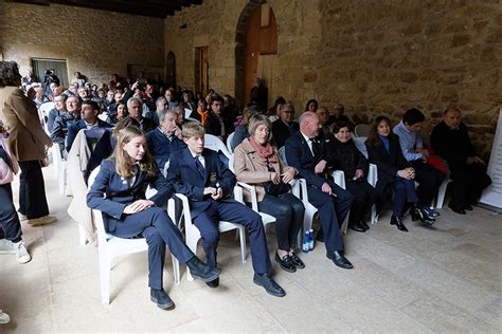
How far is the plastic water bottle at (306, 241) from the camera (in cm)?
280.7
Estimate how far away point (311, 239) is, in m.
2.82
